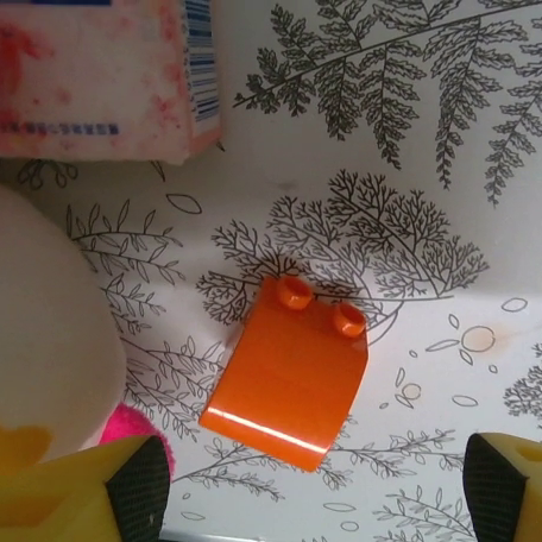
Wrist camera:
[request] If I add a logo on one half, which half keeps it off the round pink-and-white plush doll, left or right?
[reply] right
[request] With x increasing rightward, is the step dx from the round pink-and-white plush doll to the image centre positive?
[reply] yes
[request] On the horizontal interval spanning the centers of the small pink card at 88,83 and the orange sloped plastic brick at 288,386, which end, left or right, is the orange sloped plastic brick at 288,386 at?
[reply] right
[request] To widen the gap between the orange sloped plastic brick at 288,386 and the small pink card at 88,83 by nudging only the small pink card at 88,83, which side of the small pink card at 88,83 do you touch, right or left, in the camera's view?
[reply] right
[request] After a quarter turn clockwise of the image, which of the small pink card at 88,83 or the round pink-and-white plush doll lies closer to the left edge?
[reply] the round pink-and-white plush doll
